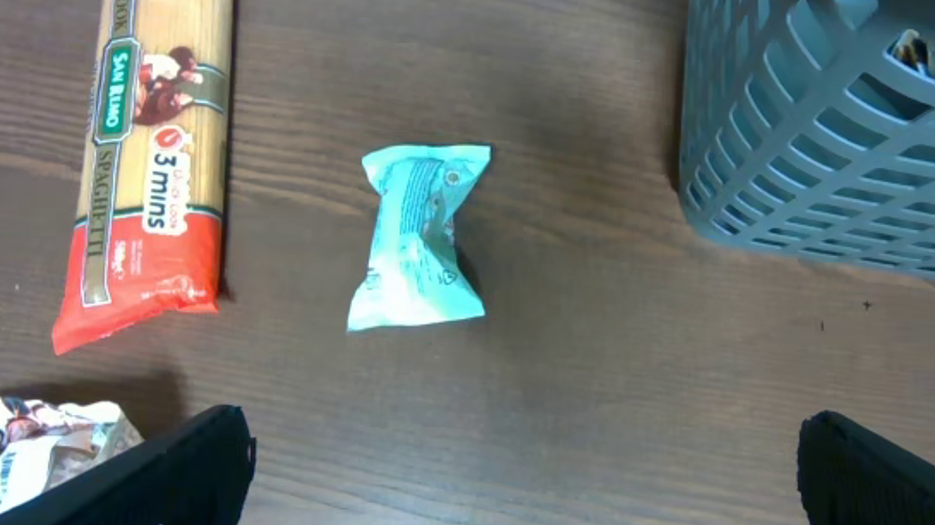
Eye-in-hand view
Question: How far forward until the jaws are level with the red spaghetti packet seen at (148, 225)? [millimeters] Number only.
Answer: 230

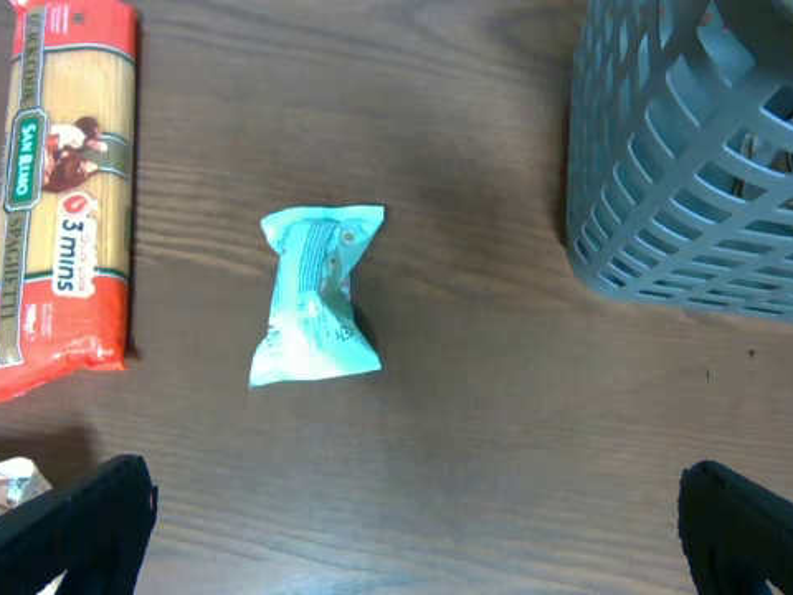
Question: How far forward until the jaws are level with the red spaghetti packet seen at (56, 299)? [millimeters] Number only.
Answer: 225

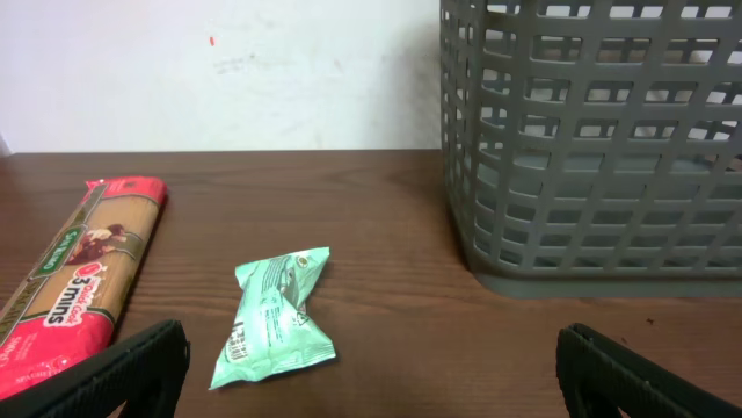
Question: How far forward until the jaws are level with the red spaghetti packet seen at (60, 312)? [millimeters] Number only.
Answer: 142

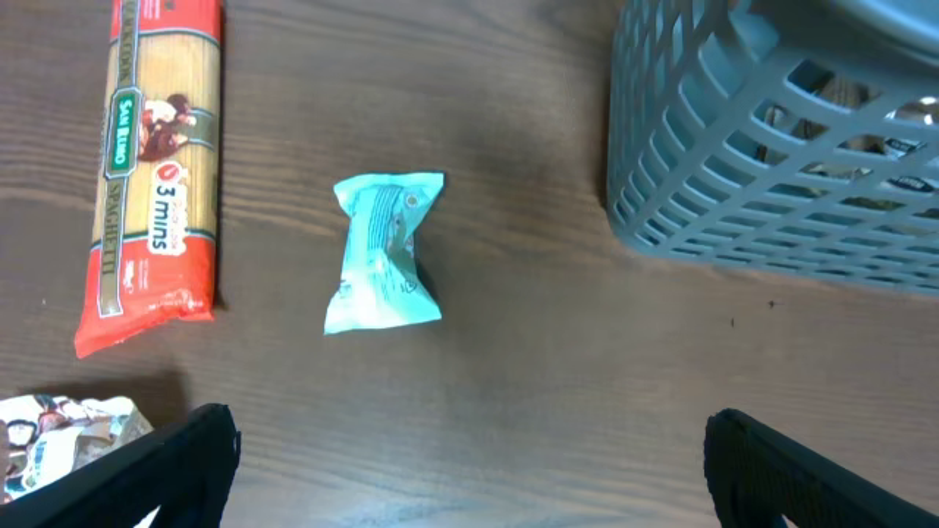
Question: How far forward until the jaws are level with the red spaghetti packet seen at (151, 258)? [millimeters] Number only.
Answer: 226

